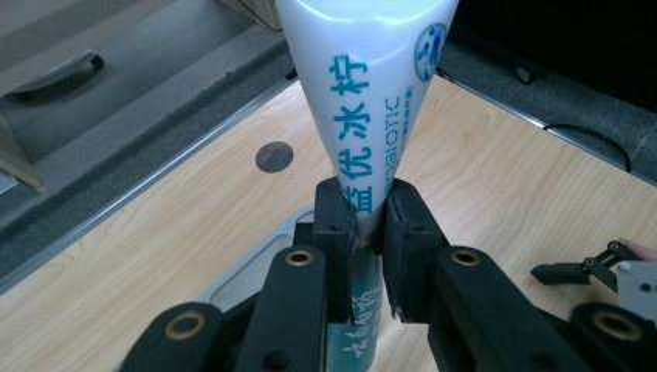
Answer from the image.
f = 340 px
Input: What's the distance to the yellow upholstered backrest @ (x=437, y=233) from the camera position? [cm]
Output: The camera can't see the yellow upholstered backrest from here.
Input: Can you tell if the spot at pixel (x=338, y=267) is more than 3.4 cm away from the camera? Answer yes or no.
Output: Yes.
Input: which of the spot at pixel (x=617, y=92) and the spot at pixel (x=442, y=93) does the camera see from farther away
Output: The spot at pixel (x=617, y=92), I'd say.
